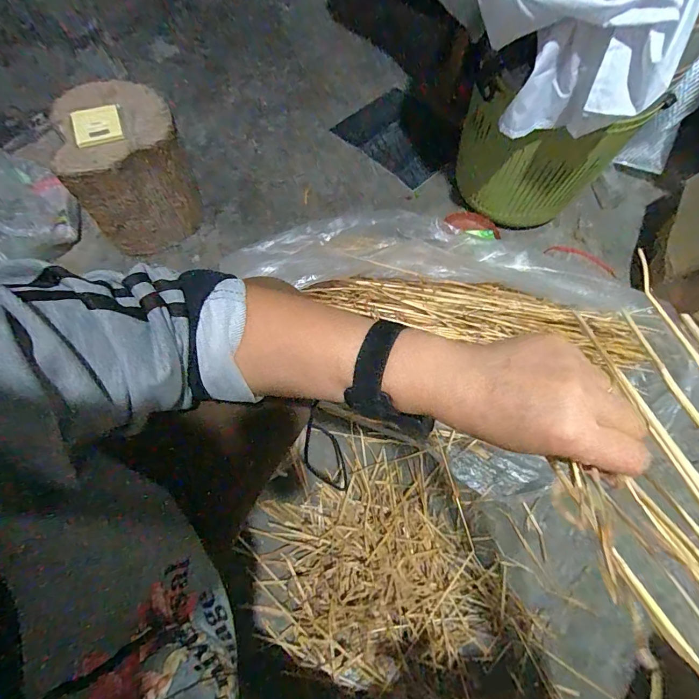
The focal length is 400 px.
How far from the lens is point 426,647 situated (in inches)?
24.96

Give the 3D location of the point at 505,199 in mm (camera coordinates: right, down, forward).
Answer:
(349, -335, 901)

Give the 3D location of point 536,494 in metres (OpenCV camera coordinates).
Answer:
(0.325, 0.251, 0.697)

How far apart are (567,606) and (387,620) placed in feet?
1.030

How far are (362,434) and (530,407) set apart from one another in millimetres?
565

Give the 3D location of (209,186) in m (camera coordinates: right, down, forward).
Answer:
(-0.331, -0.386, 0.950)

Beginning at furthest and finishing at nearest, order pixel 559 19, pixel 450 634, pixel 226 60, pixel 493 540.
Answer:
pixel 226 60 → pixel 493 540 → pixel 450 634 → pixel 559 19

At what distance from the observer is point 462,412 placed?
25.2 cm

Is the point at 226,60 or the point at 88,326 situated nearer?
the point at 88,326

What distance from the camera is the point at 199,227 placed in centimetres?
92.4

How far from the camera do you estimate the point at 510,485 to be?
75.8 cm

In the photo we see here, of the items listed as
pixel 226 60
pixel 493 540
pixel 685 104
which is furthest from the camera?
pixel 226 60

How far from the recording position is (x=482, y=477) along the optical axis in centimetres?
75.9

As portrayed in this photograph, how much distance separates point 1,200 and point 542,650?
4.256 feet

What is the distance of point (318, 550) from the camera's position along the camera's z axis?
684 mm

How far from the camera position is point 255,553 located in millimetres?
699

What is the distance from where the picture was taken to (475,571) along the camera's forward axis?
686mm

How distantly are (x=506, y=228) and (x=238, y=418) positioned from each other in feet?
2.745

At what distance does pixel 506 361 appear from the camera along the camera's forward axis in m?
0.250

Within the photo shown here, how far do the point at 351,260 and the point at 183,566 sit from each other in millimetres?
599

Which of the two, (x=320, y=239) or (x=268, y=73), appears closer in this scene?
(x=320, y=239)

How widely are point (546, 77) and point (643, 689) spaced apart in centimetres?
99.9

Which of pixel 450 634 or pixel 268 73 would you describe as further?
pixel 268 73
